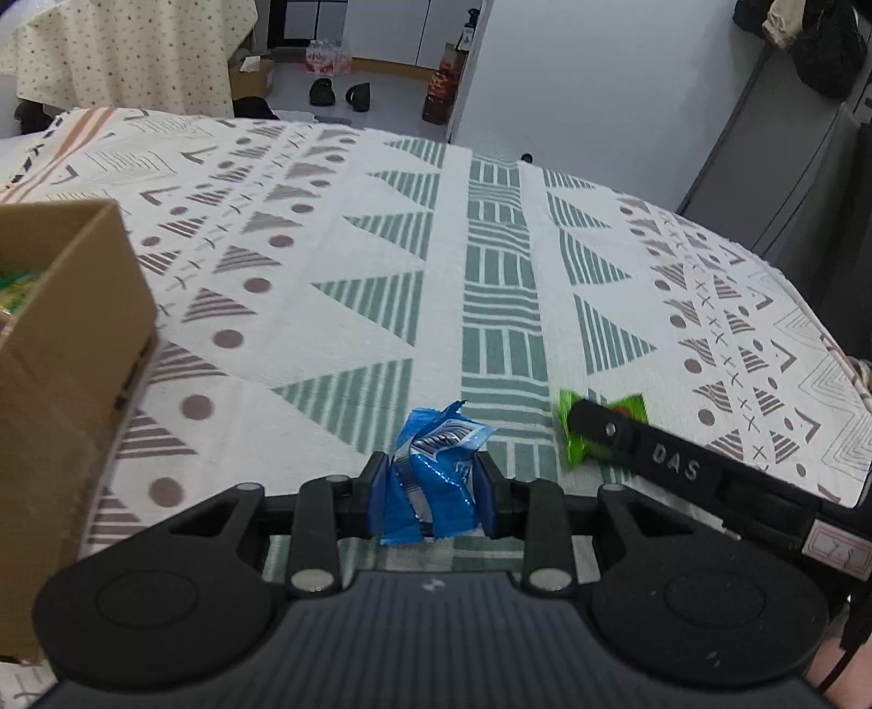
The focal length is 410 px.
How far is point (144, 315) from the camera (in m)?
0.17
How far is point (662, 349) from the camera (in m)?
0.28
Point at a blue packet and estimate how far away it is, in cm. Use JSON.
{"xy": [428, 500], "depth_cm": 13.3}
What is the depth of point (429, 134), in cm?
149.1
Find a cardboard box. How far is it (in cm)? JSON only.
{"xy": [98, 333], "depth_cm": 13.5}
